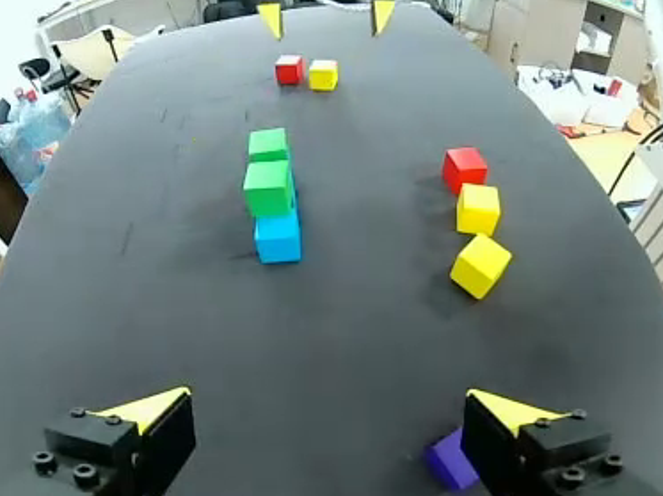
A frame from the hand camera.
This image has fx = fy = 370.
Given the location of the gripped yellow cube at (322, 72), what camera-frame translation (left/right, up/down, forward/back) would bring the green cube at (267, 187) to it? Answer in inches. right by 1.4 / up by 7.3 / forward by 6.8
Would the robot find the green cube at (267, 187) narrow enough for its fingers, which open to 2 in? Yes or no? yes
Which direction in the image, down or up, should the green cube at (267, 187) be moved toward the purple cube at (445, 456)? down
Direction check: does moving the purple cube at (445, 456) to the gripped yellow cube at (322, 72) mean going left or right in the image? left
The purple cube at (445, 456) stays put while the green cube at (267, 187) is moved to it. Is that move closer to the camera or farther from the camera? closer
